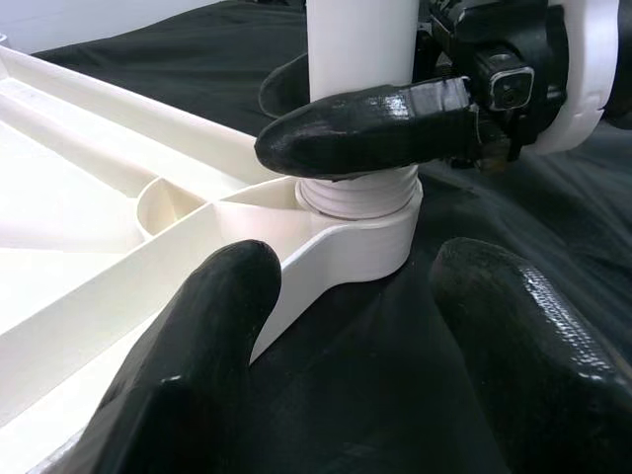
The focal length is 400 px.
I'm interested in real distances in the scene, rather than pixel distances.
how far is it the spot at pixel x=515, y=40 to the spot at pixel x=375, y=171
approximately 5.3 cm
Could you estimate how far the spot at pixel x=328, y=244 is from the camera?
approximately 13.9 cm
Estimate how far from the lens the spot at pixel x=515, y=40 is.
approximately 10.9 cm
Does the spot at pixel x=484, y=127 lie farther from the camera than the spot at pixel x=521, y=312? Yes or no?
yes
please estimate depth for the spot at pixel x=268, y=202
approximately 15.0 cm
